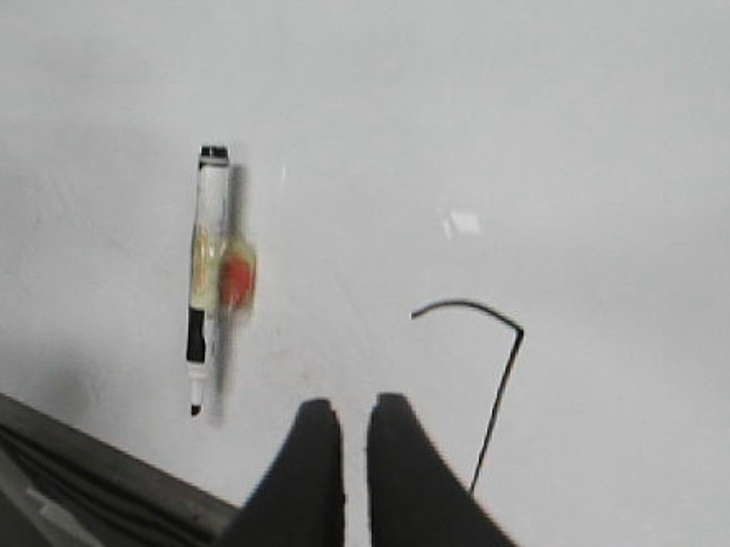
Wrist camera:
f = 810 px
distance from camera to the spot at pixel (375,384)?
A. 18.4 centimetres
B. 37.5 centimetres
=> B
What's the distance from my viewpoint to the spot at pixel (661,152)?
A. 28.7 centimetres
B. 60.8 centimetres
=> A
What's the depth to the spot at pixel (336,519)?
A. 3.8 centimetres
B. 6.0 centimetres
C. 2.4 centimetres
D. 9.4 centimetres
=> D
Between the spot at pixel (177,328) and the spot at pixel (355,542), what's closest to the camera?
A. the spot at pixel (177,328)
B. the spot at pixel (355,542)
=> B
